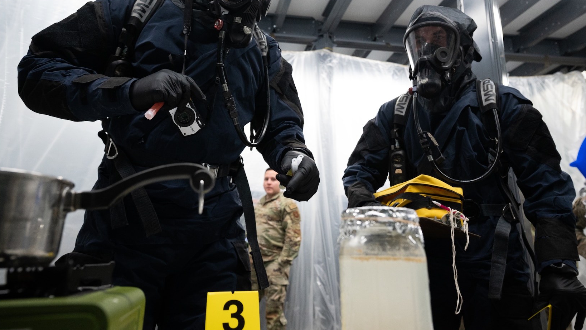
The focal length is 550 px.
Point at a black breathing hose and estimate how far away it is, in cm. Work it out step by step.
Position in the image: (231, 99)
Edges: (220, 31), (256, 146)
Size in the image = √((256 - 220)² + (146 - 31)²) = 121 px
Real size ≈ 29.9 cm
Distance from the camera = focal length × real size / size in the image = 550 × 29.9 / 121 = 135.9 cm
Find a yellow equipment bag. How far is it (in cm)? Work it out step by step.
Position in the image: (422, 196)
Edges: (374, 194), (463, 198)
Size in the image = √((463 - 374)² + (198 - 194)²) = 89 px
Real size ≈ 25.9 cm
Distance from the camera = focal length × real size / size in the image = 550 × 25.9 / 89 = 160.1 cm
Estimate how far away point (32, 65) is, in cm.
128.4
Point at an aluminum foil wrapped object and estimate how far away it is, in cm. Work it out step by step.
Position in the image: (379, 219)
Edges: (342, 220), (418, 223)
Size in the image = √((418 - 342)² + (223 - 220)²) = 76 px
Real size ≈ 10.1 cm
Distance from the camera = focal length × real size / size in the image = 550 × 10.1 / 76 = 73.1 cm
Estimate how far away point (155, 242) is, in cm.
124.3
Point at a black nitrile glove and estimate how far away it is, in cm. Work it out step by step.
Position in the image: (163, 90)
Edges: (130, 93), (199, 88)
Size in the image = √((199 - 130)² + (93 - 88)²) = 69 px
Real size ≈ 14.9 cm
Distance from the camera = focal length × real size / size in the image = 550 × 14.9 / 69 = 118.8 cm
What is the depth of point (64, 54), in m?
1.338
